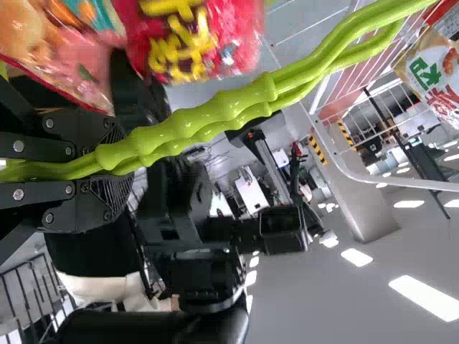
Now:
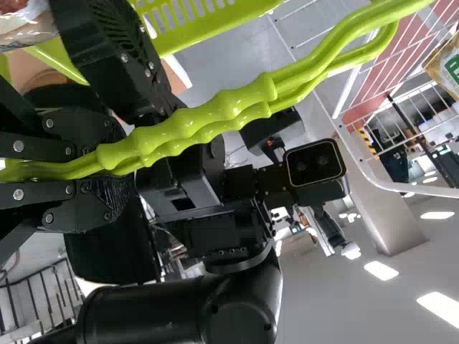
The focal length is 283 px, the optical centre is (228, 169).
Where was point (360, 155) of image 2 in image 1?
[334, 148]
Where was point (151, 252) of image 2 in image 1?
[134, 244]
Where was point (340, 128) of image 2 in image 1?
[316, 123]
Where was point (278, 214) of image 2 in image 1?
[259, 206]
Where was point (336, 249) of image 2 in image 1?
[314, 237]
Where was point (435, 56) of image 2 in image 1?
[402, 57]
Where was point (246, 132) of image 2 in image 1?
hidden
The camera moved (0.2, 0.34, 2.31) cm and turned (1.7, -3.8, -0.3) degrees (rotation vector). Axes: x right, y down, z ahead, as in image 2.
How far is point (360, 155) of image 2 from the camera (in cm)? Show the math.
Same point in image 1: (334, 148)
Lens distortion: small
With the camera's turn undone = (334, 148) rotated by (-1.7, 3.8, 0.3) degrees = (356, 157)
Shift in x = 356 - 360 = -4 px, too small to triangulate
Estimated depth ~ 52.5 cm
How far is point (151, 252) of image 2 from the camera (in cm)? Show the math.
Same point in image 1: (134, 244)
Lens distortion: small
With the camera's turn undone = (134, 244) rotated by (-1.7, 3.8, 0.3) degrees = (153, 251)
Shift in x = 153 - 151 = 2 px, too small to triangulate
Estimated depth ~ 128.9 cm
